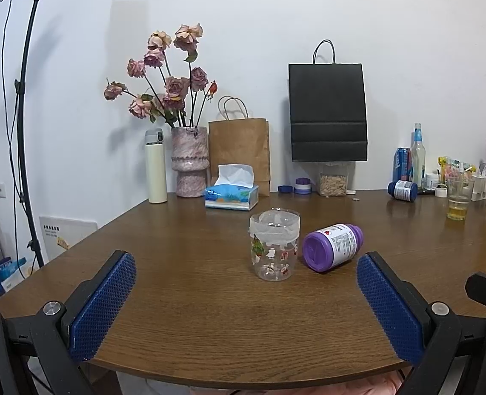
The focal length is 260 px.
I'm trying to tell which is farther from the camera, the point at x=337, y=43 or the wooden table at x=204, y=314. the point at x=337, y=43
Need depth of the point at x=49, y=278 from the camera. around 33.0 cm
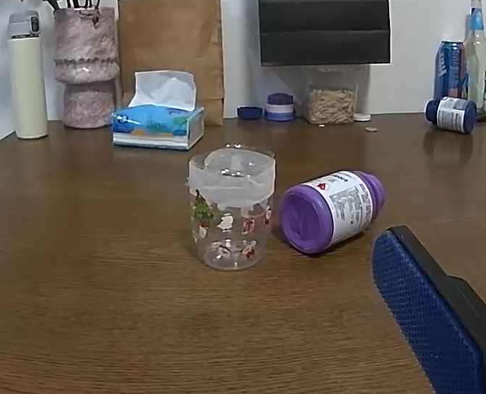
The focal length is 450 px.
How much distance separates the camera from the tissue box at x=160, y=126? around 69.5 cm
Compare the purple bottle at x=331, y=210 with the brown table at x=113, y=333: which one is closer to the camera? the brown table
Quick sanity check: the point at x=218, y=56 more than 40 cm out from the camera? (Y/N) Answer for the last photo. Y
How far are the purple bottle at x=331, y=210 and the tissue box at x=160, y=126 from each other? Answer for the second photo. around 39.8 cm
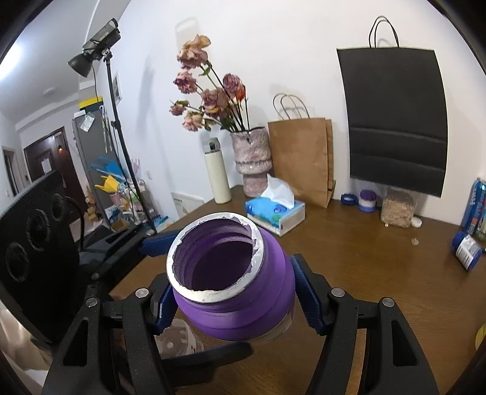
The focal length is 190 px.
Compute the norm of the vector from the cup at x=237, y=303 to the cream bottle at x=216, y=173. around 59.5 cm
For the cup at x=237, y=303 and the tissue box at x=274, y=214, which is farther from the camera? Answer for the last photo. the tissue box
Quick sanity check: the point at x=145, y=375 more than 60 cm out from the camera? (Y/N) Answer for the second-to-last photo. N
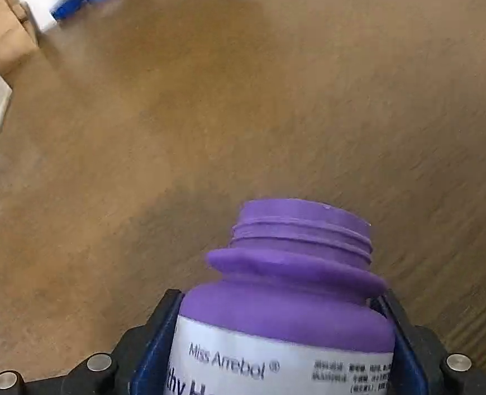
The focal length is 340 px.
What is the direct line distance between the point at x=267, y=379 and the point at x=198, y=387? around 1.7 cm
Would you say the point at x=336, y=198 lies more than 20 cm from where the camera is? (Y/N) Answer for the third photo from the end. Y
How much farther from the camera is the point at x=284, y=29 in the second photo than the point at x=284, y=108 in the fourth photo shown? 58.4 cm
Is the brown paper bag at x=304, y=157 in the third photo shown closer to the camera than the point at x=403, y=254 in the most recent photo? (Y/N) N
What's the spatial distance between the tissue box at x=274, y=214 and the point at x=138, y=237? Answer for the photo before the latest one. around 34.9 cm
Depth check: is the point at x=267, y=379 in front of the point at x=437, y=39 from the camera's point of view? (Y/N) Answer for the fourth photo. Y
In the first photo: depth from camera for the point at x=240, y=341 around 24.8 cm
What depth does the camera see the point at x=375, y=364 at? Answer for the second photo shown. around 26.9 cm
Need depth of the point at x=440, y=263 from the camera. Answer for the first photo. around 34.4 cm
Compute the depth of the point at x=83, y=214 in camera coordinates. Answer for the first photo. around 106.1 cm
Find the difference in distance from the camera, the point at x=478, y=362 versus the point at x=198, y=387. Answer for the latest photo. around 3.2 cm
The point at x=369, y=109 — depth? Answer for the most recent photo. around 18.0 cm
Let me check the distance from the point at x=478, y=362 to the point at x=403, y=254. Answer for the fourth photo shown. around 5.9 cm
